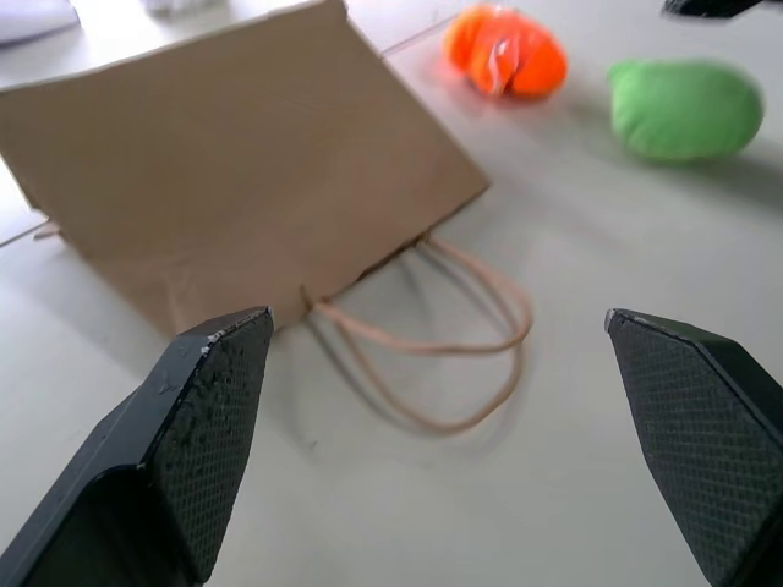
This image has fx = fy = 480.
If you average the pixel positions of the green plush toy at x=678, y=110 and the orange plush toy at x=507, y=54, is the result to the right or left of the green plush toy at x=678, y=110? -> left
Splitting the picture with one vertical line so the green plush toy at x=678, y=110 and the orange plush toy at x=507, y=54 land on different sides, which side gets the green plush toy at x=678, y=110: left or right? -> right
